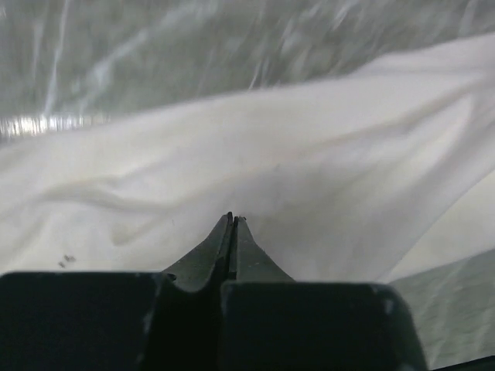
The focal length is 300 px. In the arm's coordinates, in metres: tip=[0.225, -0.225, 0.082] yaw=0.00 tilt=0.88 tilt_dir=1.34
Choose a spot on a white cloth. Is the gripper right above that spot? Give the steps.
White cloth: pixel (358, 175)
Spot straight below the gripper: (213, 209)
Offset right in the picture ≈ 0.110 m
Offset up in the picture ≈ 0.025 m
Picture right, in the arm's axes = (cos(yaw), sin(yaw)) = (cos(0.00), sin(0.00)) = (1.000, 0.000)
Picture up, in the arm's axes = (-sin(yaw), cos(yaw)) = (0.000, 1.000)
Move = offset right × picture right + offset up × picture up = 0.110 × (1.000, 0.000) + 0.025 × (0.000, 1.000) = (0.110, 0.025) m
New position = tip + move = (0.225, -0.225) + (0.110, 0.025) = (0.335, -0.200) m
Length of the move = √(0.110² + 0.025²) = 0.113 m
Lined up (within 0.02 m)? 0.113 ≥ 0.02, so no
